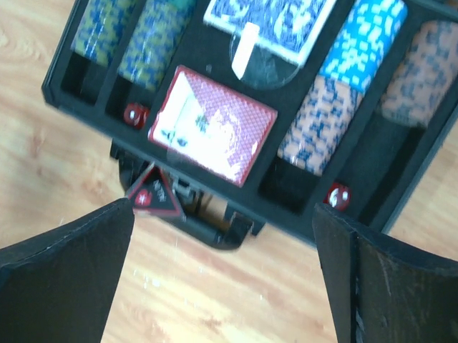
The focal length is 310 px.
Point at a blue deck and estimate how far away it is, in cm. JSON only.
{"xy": [278, 18], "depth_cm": 23.7}
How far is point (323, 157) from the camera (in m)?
0.23
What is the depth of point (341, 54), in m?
0.22
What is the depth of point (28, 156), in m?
0.35
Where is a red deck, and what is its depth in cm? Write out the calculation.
Position in the image: (212, 132)
Edge pixels: (164, 102), (259, 149)
Size in the image = sqrt((259 - 164)^2 + (149 - 102)^2) = 106 px
Real size: about 8.9 cm
Depth = focal length * real size / size in the image = 310 * 8.9 / 106 = 26.0 cm
